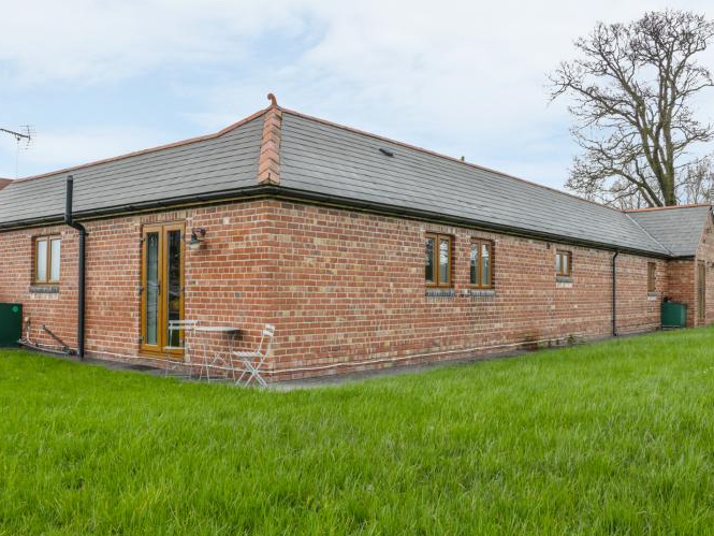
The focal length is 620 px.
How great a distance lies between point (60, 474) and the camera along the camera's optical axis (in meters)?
4.29

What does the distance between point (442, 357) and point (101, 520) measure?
9.97 metres

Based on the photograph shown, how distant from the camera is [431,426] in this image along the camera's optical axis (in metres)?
5.64

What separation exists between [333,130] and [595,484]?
10304 mm

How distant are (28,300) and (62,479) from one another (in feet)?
37.8

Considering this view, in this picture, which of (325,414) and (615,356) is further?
(615,356)

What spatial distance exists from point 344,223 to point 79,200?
657 cm

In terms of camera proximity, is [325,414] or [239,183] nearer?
[325,414]

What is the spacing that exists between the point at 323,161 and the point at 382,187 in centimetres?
134

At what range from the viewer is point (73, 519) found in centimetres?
357

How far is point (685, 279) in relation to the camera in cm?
2443

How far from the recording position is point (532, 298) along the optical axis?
1605 centimetres

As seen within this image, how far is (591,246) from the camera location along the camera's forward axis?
1910 cm

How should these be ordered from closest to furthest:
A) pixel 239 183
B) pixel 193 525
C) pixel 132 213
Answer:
pixel 193 525 → pixel 239 183 → pixel 132 213

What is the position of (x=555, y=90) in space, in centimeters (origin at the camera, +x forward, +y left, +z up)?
(3505, -1118, 997)

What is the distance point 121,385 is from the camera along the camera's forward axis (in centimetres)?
856

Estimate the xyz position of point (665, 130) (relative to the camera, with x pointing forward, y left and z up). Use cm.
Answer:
(3404, -1682, 750)

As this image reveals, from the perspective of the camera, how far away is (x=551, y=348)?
1587 cm

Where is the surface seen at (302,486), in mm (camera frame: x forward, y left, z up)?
(4057, 357, -1421)

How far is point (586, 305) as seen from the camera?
61.6 ft

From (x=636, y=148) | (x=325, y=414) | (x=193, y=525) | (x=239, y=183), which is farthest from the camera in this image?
(x=636, y=148)

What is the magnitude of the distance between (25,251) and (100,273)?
3332 mm

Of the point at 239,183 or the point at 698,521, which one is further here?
the point at 239,183
